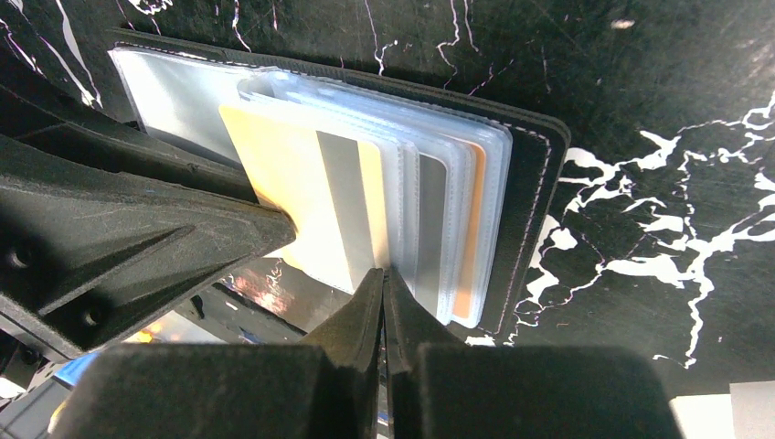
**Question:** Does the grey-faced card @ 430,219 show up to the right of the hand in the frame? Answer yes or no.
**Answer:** yes

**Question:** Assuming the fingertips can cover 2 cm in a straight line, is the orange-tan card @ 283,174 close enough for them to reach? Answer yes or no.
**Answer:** no

